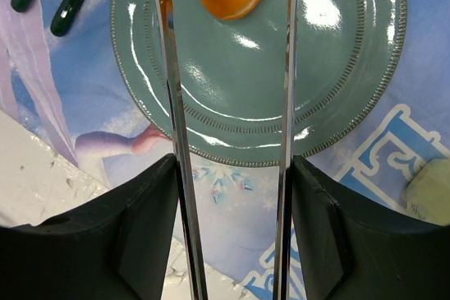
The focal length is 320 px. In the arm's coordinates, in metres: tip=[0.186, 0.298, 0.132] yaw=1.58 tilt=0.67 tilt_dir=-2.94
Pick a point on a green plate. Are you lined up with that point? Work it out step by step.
Green plate: at (351, 7)
Going straight down, the gripper lands at: (257, 113)
Error right in the picture ~ 0.069 m
Error up in the picture ~ 0.078 m
Picture right, in the arm's axes = (cos(yaw), sin(yaw)) = (cos(1.58), sin(1.58)) = (-0.009, 1.000)
Picture up, in the arm's axes = (-sin(yaw), cos(yaw)) = (-1.000, -0.009)
Move = error right * picture right + error up * picture up = 0.069 * (-0.009, 1.000) + 0.078 * (-1.000, -0.009) = (-0.079, 0.068) m
Goal = tip + move = (0.186, 0.298) + (-0.079, 0.068) = (0.107, 0.366) m
Distance to move = sqrt((-0.079)**2 + 0.068**2) = 0.104 m
Lined up (within 0.02 m)? 0.104 >= 0.02, so no
